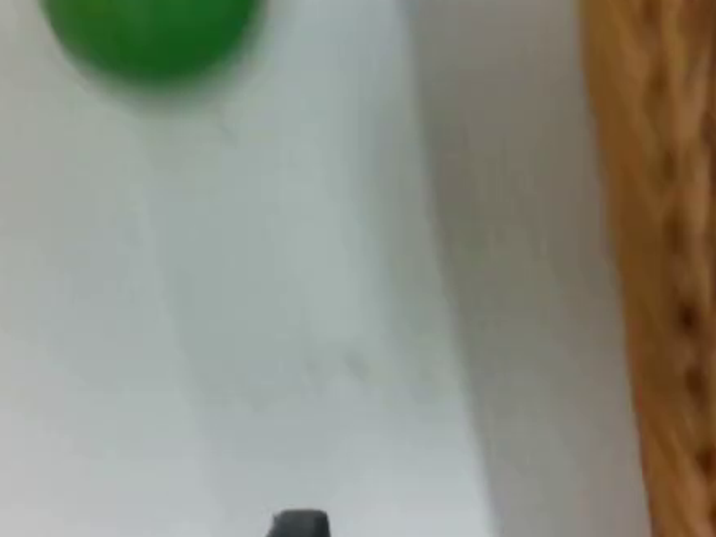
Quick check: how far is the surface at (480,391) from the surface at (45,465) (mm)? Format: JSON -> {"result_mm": 101}
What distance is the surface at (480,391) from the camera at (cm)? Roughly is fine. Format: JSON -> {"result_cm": 24}
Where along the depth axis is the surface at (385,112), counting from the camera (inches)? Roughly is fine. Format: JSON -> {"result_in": 9}
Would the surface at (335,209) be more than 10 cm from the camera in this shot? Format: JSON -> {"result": true}
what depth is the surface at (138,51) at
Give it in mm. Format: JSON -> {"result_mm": 205}
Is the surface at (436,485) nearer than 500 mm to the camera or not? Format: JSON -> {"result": true}
